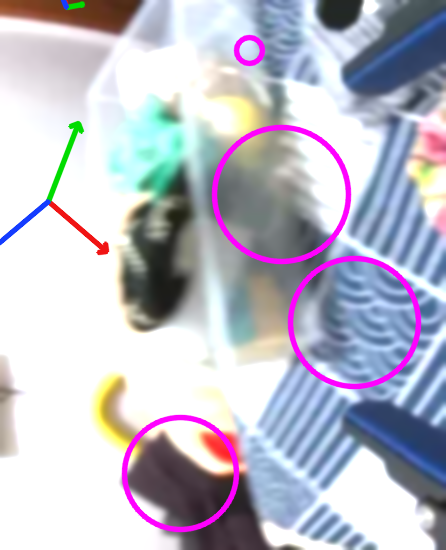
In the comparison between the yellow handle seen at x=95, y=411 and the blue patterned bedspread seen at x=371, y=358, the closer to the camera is the blue patterned bedspread.
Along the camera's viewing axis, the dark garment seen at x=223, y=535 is 61 centimetres out.
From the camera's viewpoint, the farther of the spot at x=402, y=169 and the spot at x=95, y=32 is the spot at x=95, y=32.
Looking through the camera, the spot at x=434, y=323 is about 16 centimetres away.
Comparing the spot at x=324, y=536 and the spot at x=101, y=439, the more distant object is the spot at x=101, y=439.
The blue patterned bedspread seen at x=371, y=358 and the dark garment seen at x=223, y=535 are 64 centimetres apart.
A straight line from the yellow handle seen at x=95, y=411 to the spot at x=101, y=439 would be 12 centimetres long.
